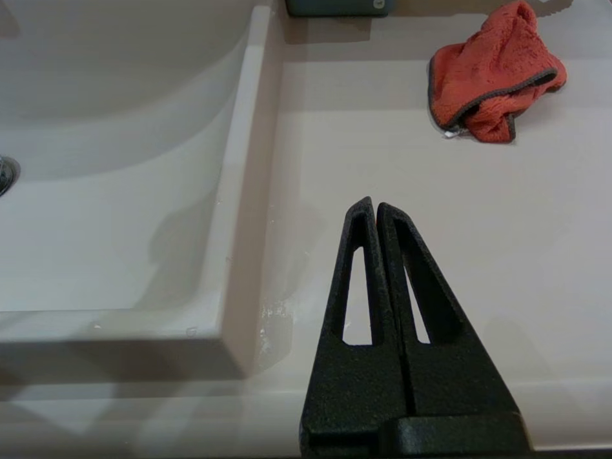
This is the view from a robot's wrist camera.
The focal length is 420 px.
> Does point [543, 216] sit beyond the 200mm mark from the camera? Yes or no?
Yes
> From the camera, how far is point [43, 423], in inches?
That's 9.3in.
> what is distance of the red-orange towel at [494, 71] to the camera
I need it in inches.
That's 12.9in.
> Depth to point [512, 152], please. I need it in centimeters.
Depth: 31.7cm.
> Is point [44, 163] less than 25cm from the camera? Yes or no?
No
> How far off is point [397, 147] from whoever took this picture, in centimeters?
It's about 33.3cm away.
